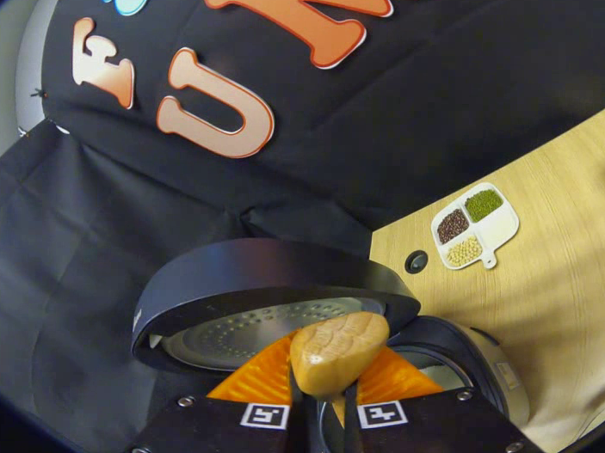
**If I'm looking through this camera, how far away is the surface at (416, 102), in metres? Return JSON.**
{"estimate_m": 0.402}

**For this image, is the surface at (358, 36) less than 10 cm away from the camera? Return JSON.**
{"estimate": false}

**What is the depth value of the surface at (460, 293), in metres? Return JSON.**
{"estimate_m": 0.391}

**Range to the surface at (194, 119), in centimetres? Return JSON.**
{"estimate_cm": 53.3}

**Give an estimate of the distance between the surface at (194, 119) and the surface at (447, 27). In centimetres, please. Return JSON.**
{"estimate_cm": 53.6}

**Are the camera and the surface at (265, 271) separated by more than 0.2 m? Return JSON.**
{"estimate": false}

